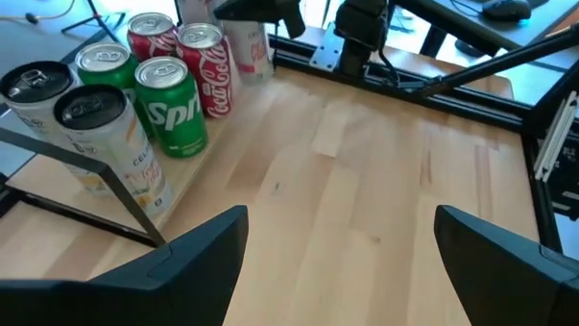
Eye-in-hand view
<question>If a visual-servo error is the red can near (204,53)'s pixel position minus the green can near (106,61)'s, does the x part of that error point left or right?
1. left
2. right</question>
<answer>2</answer>
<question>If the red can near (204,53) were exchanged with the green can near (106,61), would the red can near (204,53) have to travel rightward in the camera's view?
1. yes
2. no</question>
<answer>2</answer>
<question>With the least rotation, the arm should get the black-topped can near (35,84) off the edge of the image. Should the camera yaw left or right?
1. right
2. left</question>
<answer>1</answer>
